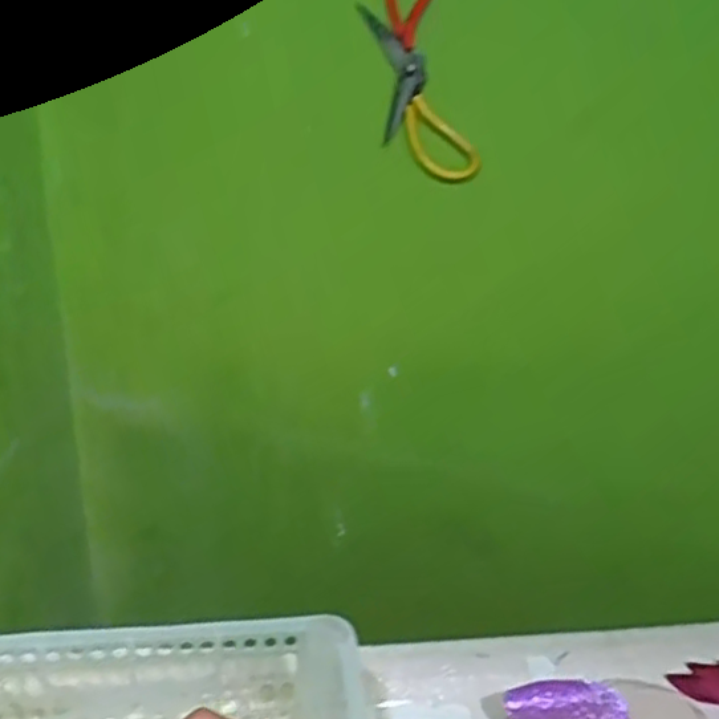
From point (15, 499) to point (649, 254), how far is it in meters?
0.88

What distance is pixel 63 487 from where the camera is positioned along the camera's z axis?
131.5 cm

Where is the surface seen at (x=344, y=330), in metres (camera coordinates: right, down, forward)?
(-0.019, -0.036, 1.151)

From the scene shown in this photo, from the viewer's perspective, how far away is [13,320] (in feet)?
3.65

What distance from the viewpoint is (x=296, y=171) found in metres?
1.05

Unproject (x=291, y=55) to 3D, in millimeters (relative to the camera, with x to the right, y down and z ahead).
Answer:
(-73, -329, 993)

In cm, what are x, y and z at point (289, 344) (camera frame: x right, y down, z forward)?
(-9.2, -1.9, 118.8)

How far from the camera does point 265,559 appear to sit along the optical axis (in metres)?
1.39

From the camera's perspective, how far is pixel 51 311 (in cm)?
117.3

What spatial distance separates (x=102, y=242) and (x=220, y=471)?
14.80 inches

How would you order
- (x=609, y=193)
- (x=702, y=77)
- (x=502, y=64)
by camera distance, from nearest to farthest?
(x=702, y=77) → (x=609, y=193) → (x=502, y=64)

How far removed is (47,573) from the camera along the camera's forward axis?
1.31 m

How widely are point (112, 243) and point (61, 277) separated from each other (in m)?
0.09

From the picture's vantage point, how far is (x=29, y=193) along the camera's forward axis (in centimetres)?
109.6

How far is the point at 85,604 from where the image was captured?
1391 mm

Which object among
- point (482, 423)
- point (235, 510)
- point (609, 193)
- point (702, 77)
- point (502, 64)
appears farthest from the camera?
point (235, 510)

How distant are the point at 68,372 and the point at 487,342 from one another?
0.57 meters

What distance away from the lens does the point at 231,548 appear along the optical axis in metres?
1.39

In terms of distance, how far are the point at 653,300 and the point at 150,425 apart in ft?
2.34

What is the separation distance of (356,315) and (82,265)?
356 mm

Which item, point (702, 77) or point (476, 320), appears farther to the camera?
point (476, 320)

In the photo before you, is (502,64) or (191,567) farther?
(191,567)
